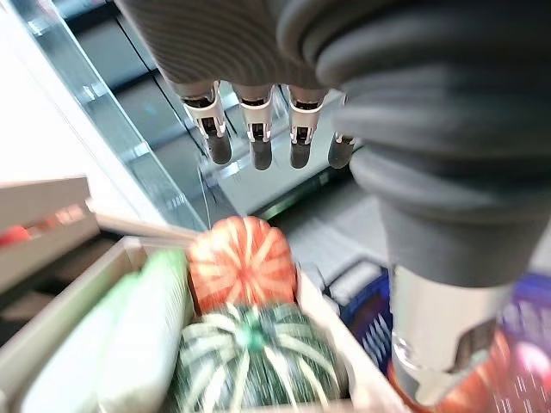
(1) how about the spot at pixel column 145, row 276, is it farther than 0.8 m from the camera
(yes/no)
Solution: No.
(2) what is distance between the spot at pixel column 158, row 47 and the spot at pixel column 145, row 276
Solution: Roughly 0.339 m.
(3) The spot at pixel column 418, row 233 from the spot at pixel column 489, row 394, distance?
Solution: Roughly 0.492 m.
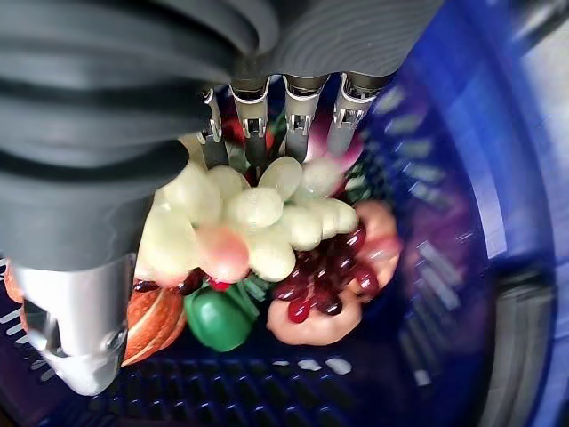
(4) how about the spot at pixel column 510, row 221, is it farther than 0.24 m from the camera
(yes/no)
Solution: No.
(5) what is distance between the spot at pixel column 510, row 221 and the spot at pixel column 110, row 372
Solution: Roughly 0.167 m.
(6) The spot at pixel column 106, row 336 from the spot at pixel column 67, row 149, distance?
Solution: Roughly 0.052 m.
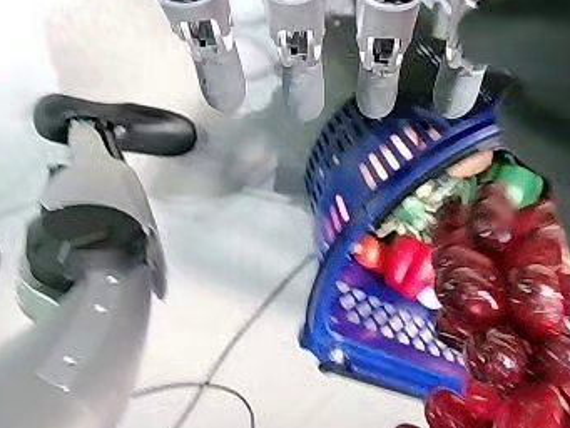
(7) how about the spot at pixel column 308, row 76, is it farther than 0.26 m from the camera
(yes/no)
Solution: No.
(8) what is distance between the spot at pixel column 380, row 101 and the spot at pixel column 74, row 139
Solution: Roughly 0.442 m.
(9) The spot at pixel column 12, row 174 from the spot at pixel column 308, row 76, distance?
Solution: Roughly 0.686 m.
